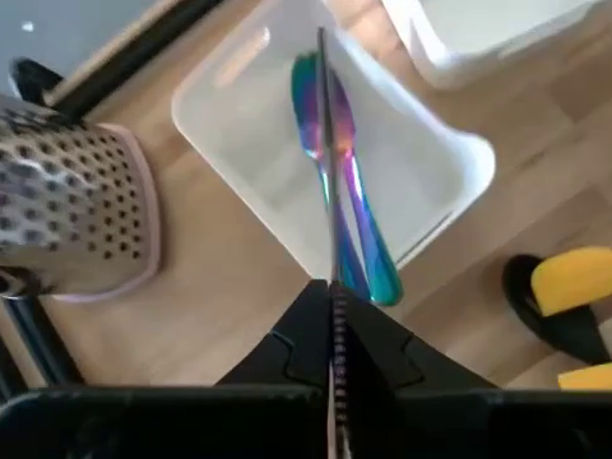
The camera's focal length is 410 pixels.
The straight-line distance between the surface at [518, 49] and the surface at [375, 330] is 29 cm.
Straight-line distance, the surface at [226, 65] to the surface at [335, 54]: 9 cm.
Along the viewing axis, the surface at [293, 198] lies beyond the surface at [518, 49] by 6 cm.
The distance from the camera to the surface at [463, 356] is 33 cm.
